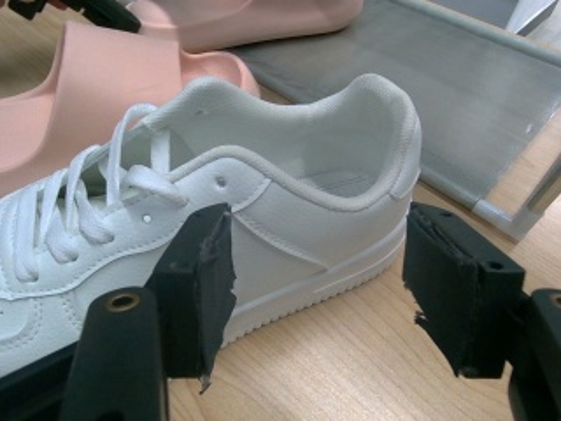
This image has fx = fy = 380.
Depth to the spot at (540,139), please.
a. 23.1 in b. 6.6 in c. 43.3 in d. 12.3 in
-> d
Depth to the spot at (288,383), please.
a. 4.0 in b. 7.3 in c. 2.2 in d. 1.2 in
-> b
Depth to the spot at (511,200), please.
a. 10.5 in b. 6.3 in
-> a
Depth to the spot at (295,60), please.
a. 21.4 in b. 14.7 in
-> b
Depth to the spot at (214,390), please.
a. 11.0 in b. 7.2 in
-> b
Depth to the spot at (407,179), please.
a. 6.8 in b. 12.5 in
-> a
